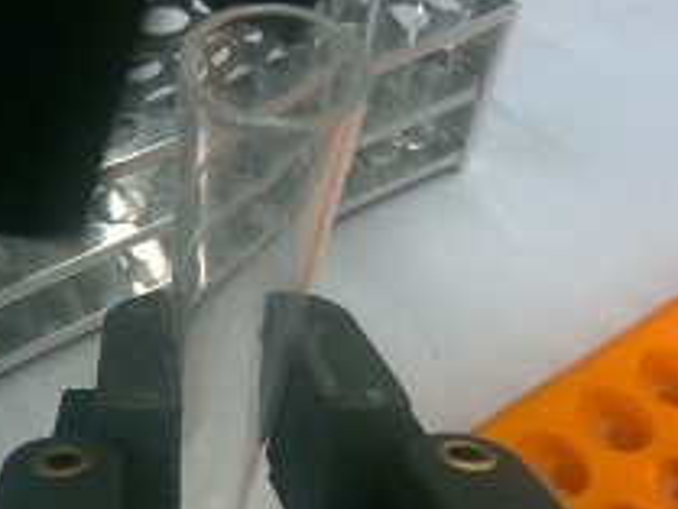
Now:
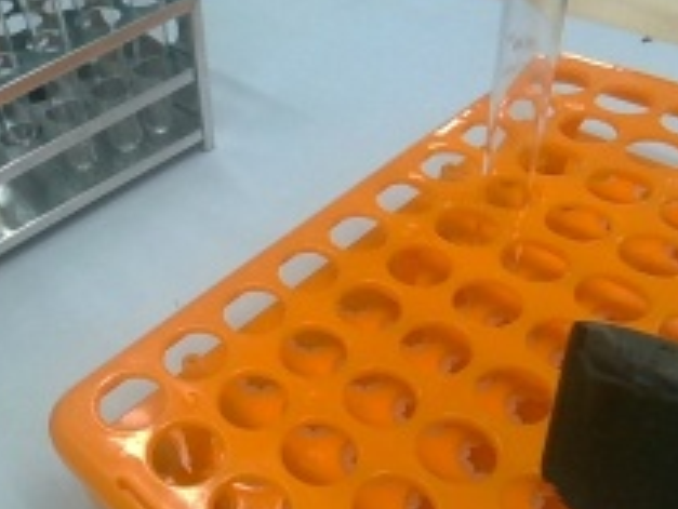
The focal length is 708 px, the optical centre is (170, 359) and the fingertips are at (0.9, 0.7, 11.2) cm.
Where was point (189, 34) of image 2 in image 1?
[489, 47]
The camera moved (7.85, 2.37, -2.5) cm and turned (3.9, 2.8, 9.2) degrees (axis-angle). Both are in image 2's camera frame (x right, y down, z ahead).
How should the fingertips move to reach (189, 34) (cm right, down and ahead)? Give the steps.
Match in image 1: (489, 47)
Lens distortion: small
Corrected for the turn = (489, 47) rotated by (-3.9, -2.8, -9.2) degrees = (393, 66)
Shift in x = 393 − 189 = 204 px
Pixels from centre = 393 − 170 = 223 px
Depth = (focal length × move right − pixels from centre × move ahead) / shift = (708 × 7.85 − 223 × (-2.5)) / 204 = (5557.8 − (-557.5)) / 204 = 6115.3 / 204 = 30.0 cm
Right of the camera = (x − centre x) × depth / focal length = (189 − 170) × 30.0 / 708 = 0.8 cm
Down from the camera = (y − centre y) × depth / focal length = (34 − 359) × 30.0 / 708 = -13.8 cm
Offset = (right, down, depth) − fingertips = (0.8, -13.8, 30.0) − (0.9, 0.7, 11.2) = (-0.1, -14.5, 18.8) cm
Would the fingertips close on that exact spot? no
